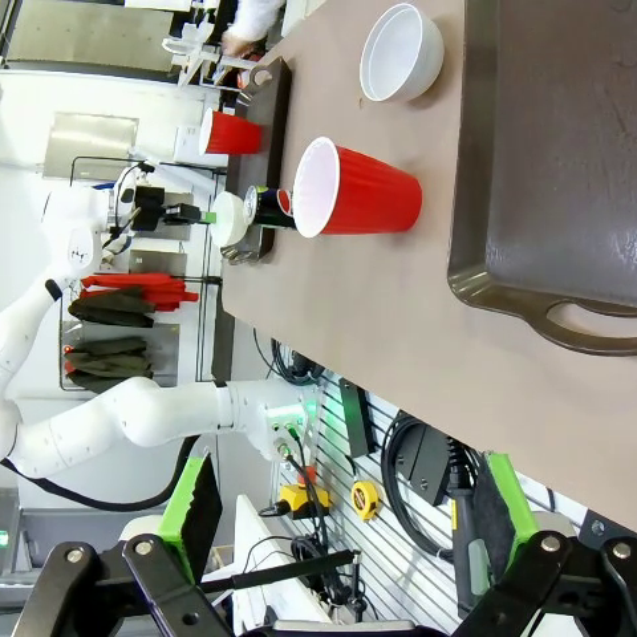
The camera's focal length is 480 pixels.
Would the white bowl seen at 420,59 sit on the left once the photo is rotated through 180 degrees?
A) no B) yes
B)
In a horizontally flipped, selfie-style version of this photo, is the white bowl seen at 420,59 on the right or left?
A) left B) right
A)
